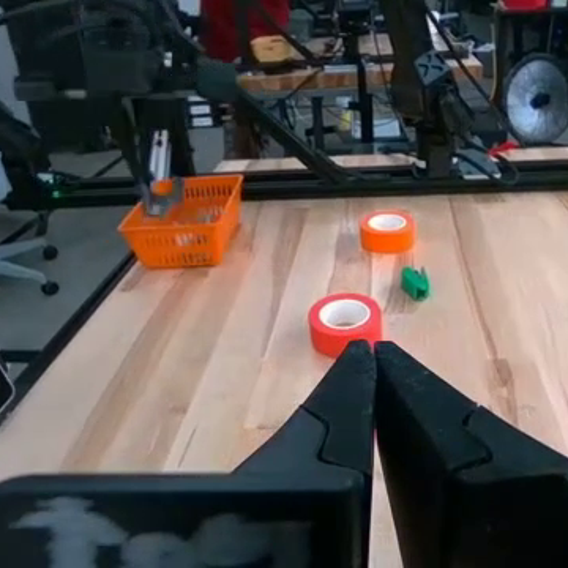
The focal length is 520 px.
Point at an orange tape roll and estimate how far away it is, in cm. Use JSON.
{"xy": [344, 314], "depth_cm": 44.7}
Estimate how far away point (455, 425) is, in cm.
6.9
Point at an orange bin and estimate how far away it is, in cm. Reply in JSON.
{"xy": [180, 239], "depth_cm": 54.8}
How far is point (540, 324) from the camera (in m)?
0.440
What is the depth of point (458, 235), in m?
0.588
